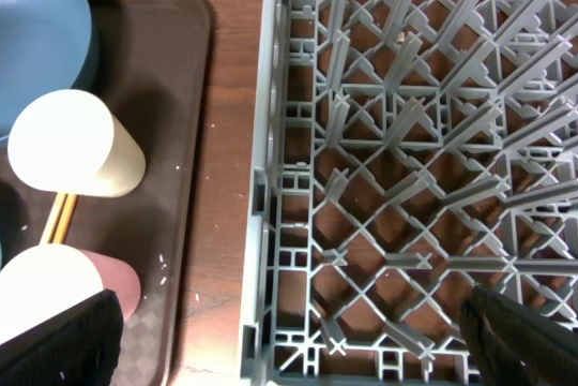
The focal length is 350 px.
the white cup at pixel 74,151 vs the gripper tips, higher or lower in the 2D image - higher
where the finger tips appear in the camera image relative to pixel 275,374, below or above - above
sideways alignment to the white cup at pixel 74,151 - 15 centimetres to the left
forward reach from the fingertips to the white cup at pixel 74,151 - 16 centimetres
